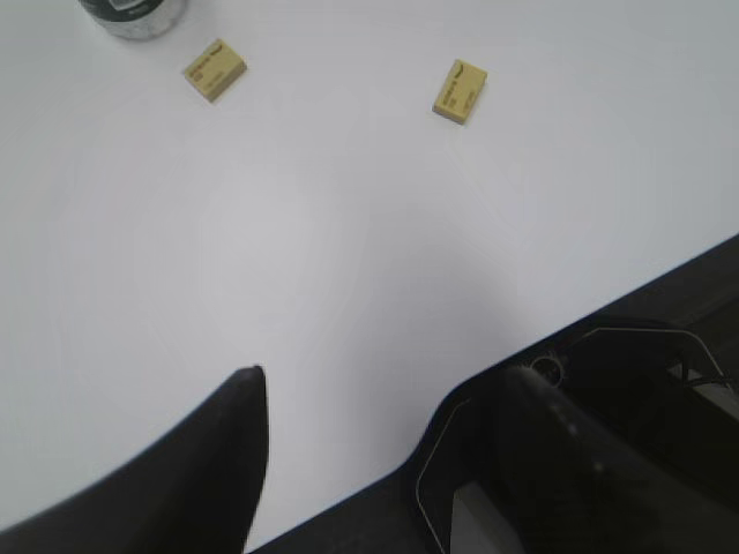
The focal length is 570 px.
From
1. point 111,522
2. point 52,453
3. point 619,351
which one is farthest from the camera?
point 619,351

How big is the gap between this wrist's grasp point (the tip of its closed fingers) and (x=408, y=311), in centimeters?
20.8

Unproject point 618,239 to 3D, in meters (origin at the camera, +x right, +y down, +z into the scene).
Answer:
(0.146, -0.011, 0.336)

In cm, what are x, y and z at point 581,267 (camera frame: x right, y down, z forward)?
(12.3, 0.5, 33.3)

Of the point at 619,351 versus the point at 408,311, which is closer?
the point at 408,311

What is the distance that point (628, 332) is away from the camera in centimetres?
96.2

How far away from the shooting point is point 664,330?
960mm

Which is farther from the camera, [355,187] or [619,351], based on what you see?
[619,351]

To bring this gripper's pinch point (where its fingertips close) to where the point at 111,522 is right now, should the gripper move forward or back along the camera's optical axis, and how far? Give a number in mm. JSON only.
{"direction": "back", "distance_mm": 54}

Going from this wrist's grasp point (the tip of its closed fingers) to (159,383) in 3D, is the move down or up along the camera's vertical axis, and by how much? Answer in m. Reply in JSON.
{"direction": "down", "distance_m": 0.038}

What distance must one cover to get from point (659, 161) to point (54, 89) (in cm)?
36.6

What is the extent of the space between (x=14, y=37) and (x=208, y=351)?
0.228 m

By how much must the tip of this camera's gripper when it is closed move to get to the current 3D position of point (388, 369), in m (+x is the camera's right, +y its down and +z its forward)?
(0.008, 0.031, 0.202)

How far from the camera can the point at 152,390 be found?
0.318 m

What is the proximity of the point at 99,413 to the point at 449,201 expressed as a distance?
0.231m

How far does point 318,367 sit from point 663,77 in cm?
27.3

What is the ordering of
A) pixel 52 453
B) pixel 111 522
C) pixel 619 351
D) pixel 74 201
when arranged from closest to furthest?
pixel 111 522 < pixel 52 453 < pixel 74 201 < pixel 619 351

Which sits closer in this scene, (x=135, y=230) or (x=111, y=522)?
(x=111, y=522)

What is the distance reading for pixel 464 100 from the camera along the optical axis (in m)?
0.336

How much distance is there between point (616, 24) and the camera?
35.6cm

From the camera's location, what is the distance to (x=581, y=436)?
3.49 inches

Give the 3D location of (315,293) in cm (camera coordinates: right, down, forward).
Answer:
(-3.2, 2.0, 32.8)

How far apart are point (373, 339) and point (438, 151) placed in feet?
0.391

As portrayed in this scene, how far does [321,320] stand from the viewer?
326mm

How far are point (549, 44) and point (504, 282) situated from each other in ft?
0.497

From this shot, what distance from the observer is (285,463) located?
0.313 m

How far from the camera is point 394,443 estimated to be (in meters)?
0.316
